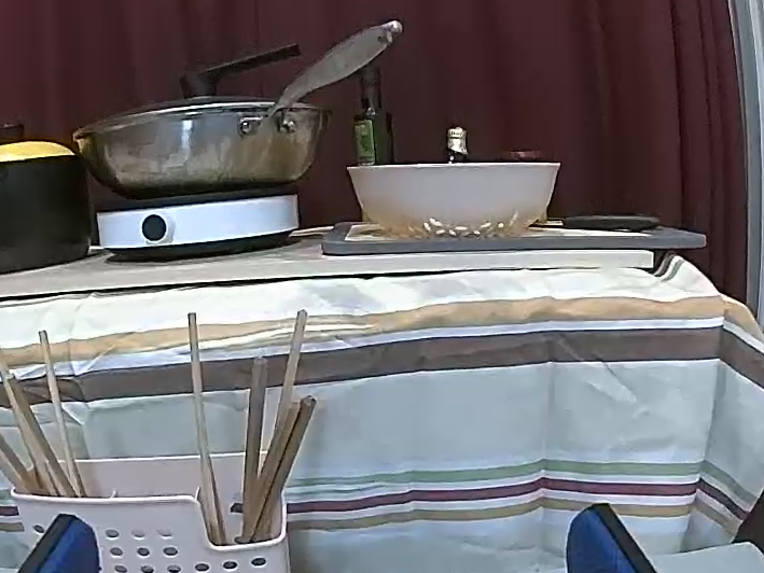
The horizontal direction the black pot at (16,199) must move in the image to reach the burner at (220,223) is right.
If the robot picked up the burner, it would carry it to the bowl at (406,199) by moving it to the right in the frame.
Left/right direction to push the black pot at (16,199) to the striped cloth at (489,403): right.
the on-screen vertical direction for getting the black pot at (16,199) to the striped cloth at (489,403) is down
